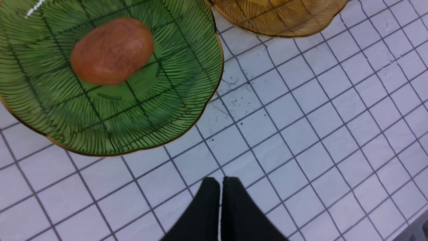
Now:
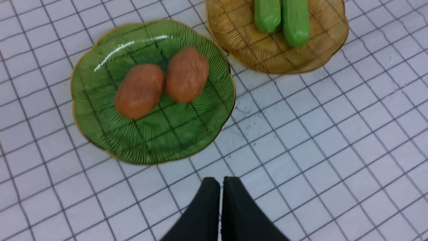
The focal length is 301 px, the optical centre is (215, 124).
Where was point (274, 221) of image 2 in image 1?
[266, 214]
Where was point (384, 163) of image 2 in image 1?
[377, 145]
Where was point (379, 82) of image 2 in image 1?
[375, 51]
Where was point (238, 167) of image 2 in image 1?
[223, 152]
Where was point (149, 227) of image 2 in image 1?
[112, 233]
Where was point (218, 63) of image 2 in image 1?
[200, 17]
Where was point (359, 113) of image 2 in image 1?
[355, 87]
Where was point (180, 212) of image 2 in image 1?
[152, 211]
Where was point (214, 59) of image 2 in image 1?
[194, 10]
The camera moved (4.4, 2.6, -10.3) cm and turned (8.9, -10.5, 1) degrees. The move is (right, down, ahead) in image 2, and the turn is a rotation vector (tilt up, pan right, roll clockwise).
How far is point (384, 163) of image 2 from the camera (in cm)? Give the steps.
In image 1: (377, 145)
Lens distortion: small
Without the rotation = (377, 145) rotated by (-8.9, 10.5, -1) degrees = (463, 195)
Disparity in x = 463 − 384 = 79 px
Pixels from centre = 463 − 215 = 248 px
Depth = (focal length × move right − pixels from centre × move ahead) ÷ disparity = (301 × 4.4 − 248 × (-10.3)) ÷ 79 = (1324.4 − (-2554.4)) ÷ 79 = 3878.8 ÷ 79 = 49.1 cm
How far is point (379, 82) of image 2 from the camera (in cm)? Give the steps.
In image 1: (375, 51)
Lens distortion: small
Without the rotation = (375, 51) rotated by (-8.9, 10.5, -1) degrees = (447, 90)
Disparity in x = 447 − 379 = 68 px
Pixels from centre = 447 − 215 = 232 px
Depth = (focal length × move right − pixels from centre × move ahead) ÷ disparity = (301 × 4.4 − 232 × (-10.3)) ÷ 68 = (1324.4 − (-2389.6)) ÷ 68 = 3714 ÷ 68 = 54.6 cm
